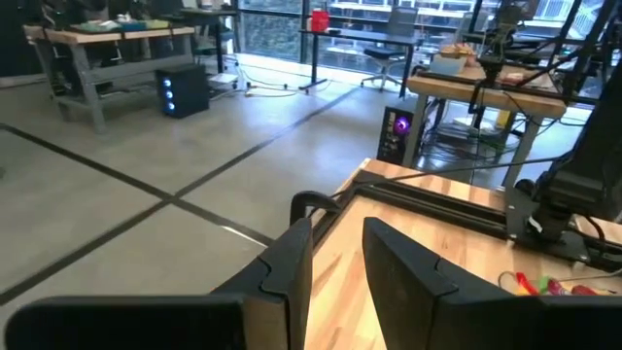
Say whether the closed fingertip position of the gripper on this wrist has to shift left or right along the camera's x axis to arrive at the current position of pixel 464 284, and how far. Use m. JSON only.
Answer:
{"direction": "right", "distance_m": 0.020}

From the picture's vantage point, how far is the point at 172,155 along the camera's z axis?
267.3 cm

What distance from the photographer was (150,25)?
3088 mm

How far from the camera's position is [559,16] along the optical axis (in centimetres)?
215.5

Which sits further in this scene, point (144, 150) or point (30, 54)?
point (30, 54)

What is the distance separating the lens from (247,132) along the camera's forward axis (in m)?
3.163

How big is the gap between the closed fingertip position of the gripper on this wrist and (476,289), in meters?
0.054

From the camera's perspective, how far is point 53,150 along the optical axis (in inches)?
103.60

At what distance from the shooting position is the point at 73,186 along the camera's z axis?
7.194 ft

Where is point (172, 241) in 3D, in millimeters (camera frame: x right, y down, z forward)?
(-796, 360, 1776)

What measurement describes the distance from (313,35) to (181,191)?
11.114 feet

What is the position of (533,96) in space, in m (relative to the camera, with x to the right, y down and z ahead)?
(1.088, -0.402, 1.540)

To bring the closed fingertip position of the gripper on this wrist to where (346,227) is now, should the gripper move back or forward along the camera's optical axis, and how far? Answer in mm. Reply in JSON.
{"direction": "forward", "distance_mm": 499}

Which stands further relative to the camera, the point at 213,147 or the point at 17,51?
the point at 17,51

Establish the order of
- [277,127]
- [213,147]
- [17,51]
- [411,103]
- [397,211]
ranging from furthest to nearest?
[17,51] > [277,127] > [213,147] > [411,103] > [397,211]

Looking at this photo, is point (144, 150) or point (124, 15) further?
point (124, 15)

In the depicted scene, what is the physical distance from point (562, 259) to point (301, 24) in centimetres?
489.4

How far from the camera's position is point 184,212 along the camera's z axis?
79.15 inches

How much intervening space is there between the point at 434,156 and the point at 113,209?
2.349 meters

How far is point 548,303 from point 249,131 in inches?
127.42

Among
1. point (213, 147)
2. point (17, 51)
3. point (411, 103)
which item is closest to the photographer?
point (411, 103)

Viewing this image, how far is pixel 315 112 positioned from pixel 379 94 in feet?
4.055

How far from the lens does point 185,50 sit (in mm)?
3534

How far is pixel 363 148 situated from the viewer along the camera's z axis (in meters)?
2.979

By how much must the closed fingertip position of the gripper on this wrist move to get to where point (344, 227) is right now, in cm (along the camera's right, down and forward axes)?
(5.1, 7.5, 49.9)

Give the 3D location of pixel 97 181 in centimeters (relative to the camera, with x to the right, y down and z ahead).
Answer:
(-156.7, 2.4, 227.0)

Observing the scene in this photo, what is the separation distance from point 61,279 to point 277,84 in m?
3.758
